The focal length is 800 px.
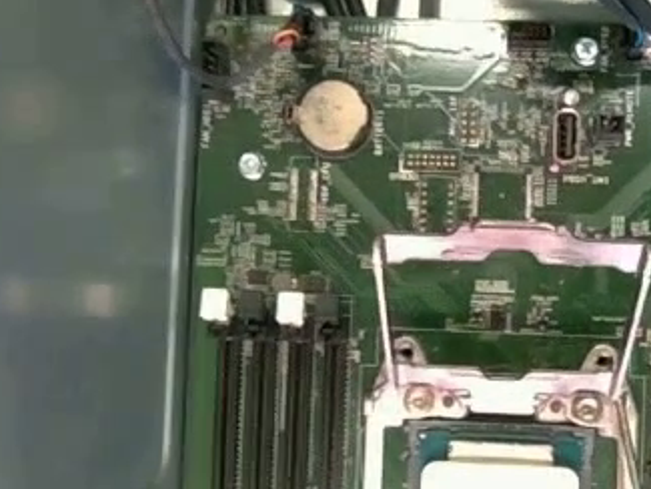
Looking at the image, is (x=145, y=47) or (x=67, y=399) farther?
(x=145, y=47)

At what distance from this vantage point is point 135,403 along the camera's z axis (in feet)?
0.69

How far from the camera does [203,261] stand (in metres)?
0.24

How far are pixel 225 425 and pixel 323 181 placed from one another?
0.244 ft

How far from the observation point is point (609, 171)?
0.707 ft

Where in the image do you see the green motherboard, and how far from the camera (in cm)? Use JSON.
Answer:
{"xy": [471, 173], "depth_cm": 22.3}

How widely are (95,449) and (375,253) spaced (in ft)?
0.27

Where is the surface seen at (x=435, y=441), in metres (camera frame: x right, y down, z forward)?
(0.030, 0.054, 0.215)

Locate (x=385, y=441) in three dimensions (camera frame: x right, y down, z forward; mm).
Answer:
(17, 55, 221)

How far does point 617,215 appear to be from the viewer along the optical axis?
0.21m

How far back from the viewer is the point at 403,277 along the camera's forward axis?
22.5cm

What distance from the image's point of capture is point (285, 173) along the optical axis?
0.23 metres

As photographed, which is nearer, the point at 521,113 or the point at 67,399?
the point at 67,399

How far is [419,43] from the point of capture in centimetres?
22.8

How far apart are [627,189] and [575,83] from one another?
3.4 cm

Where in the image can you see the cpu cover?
(511,251)

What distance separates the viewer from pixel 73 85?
17.8cm

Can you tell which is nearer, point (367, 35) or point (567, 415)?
point (567, 415)

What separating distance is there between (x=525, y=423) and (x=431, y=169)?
0.08 metres
